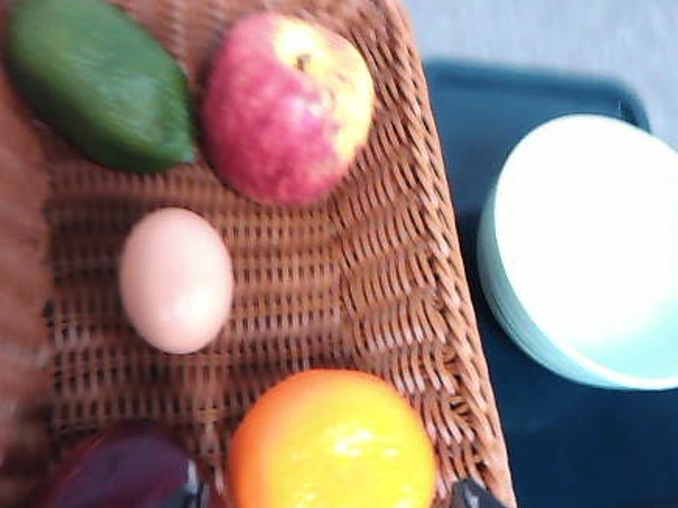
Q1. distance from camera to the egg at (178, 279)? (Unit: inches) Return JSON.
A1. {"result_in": 10.5}

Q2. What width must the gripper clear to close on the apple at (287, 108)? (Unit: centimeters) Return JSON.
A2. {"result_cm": 6.9}

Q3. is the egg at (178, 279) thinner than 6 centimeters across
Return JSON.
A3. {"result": true}

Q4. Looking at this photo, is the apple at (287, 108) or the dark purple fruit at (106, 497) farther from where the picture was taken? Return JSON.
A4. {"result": "apple"}

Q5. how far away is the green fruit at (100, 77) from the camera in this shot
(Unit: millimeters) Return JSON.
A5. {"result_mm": 269}

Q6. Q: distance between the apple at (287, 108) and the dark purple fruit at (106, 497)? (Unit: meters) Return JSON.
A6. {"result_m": 0.156}

